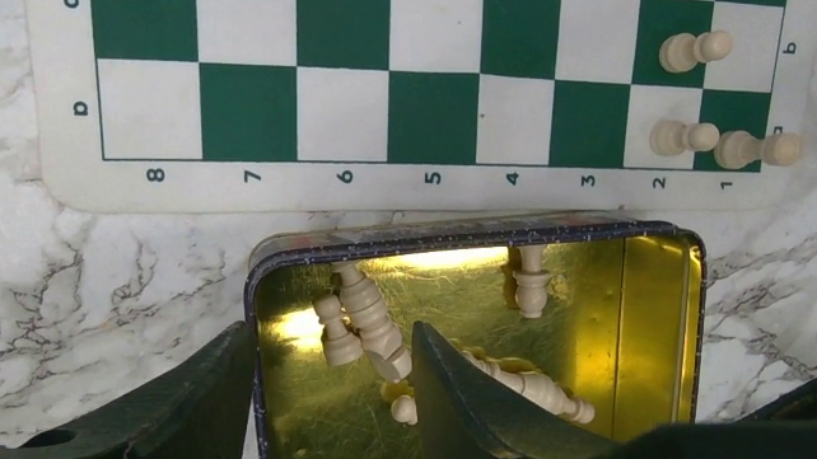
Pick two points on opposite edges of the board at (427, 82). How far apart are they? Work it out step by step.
Actual size ~ 33.6 cm
Edge pixels: (36, 82), (808, 82)
Size in the image = 808 - 36 = 772 px
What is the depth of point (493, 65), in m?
0.23
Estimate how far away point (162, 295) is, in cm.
22.4
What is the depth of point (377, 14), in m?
0.22
